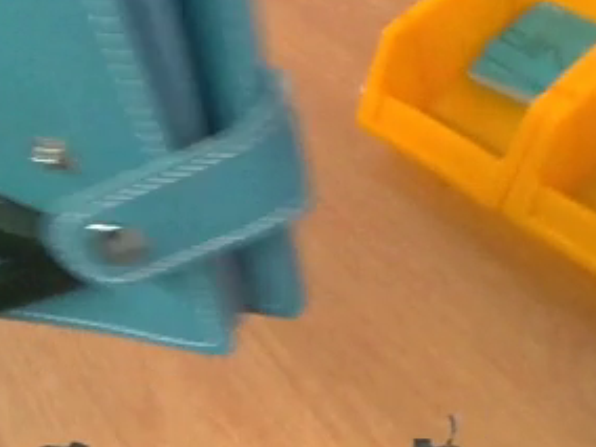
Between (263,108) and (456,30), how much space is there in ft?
1.464

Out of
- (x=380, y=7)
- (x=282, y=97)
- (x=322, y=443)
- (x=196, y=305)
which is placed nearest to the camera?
(x=282, y=97)

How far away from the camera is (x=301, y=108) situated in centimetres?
60.2

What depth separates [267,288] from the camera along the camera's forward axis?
160mm

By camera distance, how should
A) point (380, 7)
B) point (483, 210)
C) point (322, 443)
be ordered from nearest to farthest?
point (322, 443)
point (483, 210)
point (380, 7)

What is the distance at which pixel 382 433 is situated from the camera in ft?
1.454

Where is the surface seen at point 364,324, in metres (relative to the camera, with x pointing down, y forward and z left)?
(0.058, 0.485, -0.038)

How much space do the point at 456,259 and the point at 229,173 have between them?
387 millimetres

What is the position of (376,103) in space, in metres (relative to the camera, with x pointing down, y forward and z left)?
(-0.076, 0.524, -0.049)

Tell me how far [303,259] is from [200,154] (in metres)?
0.396

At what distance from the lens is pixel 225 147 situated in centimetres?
12.6

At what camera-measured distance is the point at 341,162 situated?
0.563 m

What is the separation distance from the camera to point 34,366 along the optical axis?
0.513 m

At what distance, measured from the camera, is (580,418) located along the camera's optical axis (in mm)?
428

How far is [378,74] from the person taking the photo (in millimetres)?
519

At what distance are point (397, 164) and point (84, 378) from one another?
0.243 meters

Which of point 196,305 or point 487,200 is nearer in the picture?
point 196,305

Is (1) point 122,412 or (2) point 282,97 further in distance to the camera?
(1) point 122,412

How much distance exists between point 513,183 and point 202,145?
0.359 metres

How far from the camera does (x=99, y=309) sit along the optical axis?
0.164 meters

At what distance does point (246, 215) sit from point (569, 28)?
0.483 meters

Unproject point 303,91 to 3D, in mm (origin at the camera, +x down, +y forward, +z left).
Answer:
(-98, 612, -3)

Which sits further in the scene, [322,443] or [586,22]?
[586,22]
